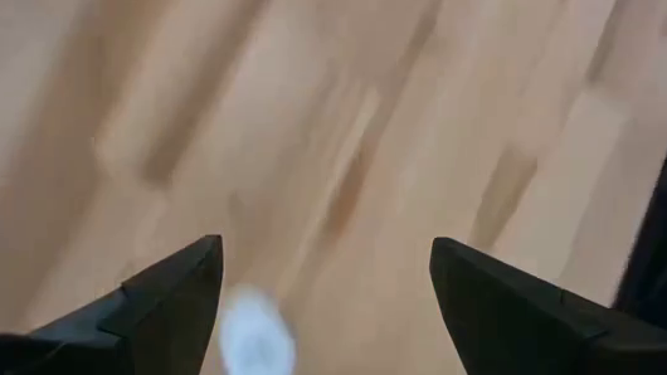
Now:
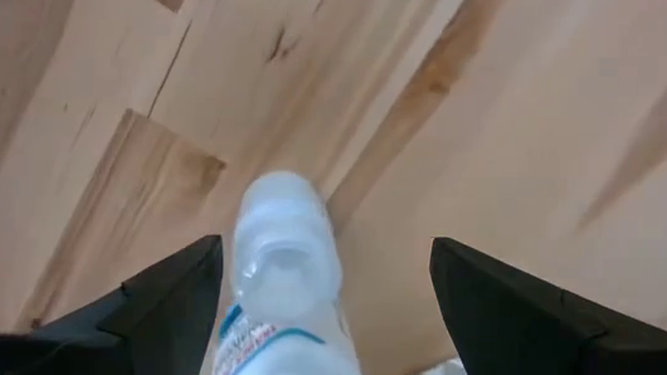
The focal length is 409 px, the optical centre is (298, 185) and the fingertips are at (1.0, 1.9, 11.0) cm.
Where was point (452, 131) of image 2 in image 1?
[356, 249]
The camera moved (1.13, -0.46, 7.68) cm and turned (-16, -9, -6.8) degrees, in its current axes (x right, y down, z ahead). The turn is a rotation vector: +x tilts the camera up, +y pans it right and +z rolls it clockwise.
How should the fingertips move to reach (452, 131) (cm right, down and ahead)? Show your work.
In image 1: (356, 249)
Lens distortion: small
Corrected for the turn = (356, 249) rotated by (16, 9, 6.8) degrees = (422, 145)
Shift in x = 422 - 452 = -30 px
Pixels from centre = 422 - 298 = 124 px
Depth = (focal length * move right - pixels from centre * move ahead) / shift = (409 * 1.13 - 124 * 7.68) / (-30) = (462.17 - 952.32) / (-30) = -490.15 / (-30) = 16.3 cm
Right of the camera = (x - centre x) * depth / focal length = (452 - 298) * 16.3 / 409 = 6.1 cm
Down from the camera = (y - centre y) * depth / focal length = (131 - 185) * 16.3 / 409 = -2.2 cm
Offset = (right, down, depth) - fingertips = (6.1, -2.2, 16.3) - (1.0, 1.9, 11.0) = (5.1, -4.1, 5.3) cm
Between the fingers? no
